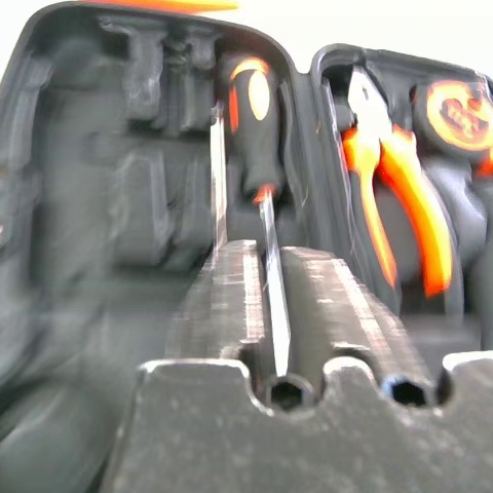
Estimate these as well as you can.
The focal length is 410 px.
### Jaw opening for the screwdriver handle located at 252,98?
1.0 inches.

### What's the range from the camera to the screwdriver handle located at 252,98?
8.4 inches.

